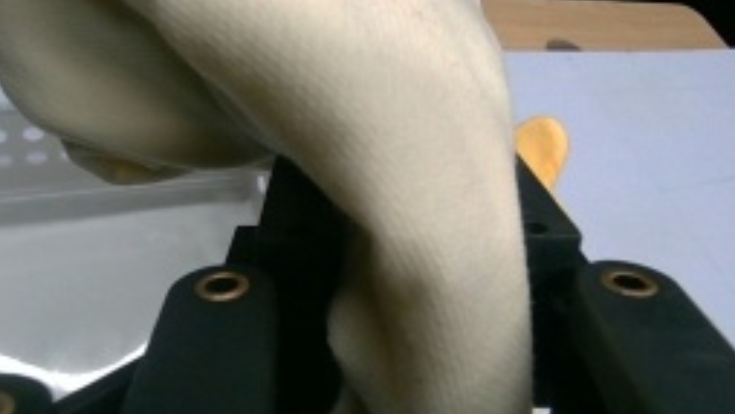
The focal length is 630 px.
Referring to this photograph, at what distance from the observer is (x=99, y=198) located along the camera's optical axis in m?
0.314

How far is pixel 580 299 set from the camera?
7.8cm

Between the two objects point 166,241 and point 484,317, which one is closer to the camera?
point 484,317

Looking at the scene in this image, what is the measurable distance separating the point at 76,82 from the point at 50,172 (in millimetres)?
231

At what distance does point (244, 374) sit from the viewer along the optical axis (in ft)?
0.208

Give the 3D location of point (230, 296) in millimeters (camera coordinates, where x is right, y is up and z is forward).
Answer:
(-17, -11, 77)

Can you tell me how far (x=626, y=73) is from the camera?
22.14 inches

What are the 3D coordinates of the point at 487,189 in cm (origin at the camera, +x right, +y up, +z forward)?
(1.5, 0.2, 7.7)

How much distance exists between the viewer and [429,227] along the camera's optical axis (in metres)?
0.071

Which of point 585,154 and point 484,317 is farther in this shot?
point 585,154

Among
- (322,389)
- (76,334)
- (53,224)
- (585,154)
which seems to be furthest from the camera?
(585,154)

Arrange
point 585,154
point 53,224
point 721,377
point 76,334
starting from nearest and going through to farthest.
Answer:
point 721,377 < point 76,334 < point 53,224 < point 585,154

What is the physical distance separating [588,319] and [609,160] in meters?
0.436

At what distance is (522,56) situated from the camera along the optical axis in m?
0.522

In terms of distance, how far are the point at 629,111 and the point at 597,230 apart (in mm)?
152

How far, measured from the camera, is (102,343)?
274 millimetres

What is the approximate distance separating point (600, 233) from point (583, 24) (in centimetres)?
27.5

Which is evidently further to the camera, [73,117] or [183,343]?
[73,117]

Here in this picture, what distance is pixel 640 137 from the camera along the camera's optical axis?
1.678 feet

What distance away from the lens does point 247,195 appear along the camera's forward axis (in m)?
0.345

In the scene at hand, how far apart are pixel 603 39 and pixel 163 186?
0.464m

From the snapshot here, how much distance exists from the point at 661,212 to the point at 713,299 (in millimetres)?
72

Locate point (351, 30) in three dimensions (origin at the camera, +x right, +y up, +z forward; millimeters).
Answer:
(-2, 20, 74)
